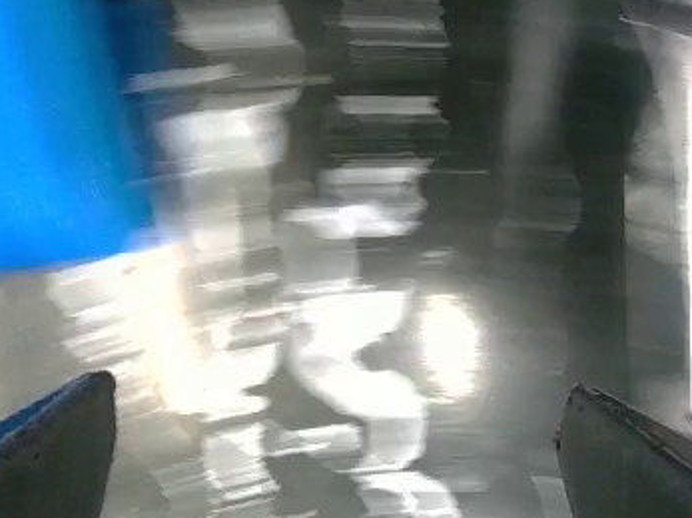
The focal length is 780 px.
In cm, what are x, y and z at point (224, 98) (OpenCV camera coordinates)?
(-3.3, -4.4, 21.7)

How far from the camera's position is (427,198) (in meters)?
0.221

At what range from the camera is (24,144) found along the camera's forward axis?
19.8 cm

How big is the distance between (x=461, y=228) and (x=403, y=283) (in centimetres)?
2.3

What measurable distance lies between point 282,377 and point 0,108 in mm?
110

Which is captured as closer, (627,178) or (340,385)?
(627,178)

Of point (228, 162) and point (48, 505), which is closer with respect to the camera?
point (48, 505)

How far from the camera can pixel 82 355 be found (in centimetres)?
24.5

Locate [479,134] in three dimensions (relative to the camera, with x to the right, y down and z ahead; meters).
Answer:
(0.036, -0.034, 0.215)

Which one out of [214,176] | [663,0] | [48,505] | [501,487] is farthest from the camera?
[501,487]

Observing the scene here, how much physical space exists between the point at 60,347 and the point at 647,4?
19.5 centimetres

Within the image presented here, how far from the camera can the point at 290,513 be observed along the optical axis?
0.257m

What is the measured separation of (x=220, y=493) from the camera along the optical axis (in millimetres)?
257

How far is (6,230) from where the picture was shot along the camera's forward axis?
21.3 cm

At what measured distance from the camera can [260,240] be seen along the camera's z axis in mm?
229

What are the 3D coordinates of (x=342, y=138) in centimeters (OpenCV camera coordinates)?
(-0.1, -3.3, 21.8)

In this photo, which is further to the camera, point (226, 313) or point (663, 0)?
point (226, 313)

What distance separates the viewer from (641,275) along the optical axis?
0.224 m

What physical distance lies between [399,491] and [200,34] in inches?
5.99

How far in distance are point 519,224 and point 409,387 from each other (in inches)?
2.37

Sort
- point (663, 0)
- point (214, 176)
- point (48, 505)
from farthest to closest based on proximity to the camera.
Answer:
1. point (214, 176)
2. point (663, 0)
3. point (48, 505)

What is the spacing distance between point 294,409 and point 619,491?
0.139 meters

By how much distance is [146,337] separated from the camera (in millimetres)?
241
